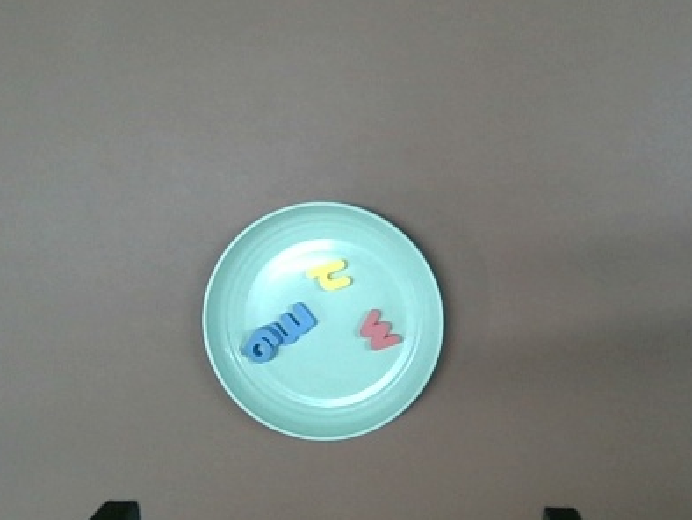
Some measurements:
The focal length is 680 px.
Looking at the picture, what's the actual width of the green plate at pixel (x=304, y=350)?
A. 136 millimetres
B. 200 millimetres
B
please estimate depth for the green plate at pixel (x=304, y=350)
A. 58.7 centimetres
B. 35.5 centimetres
A
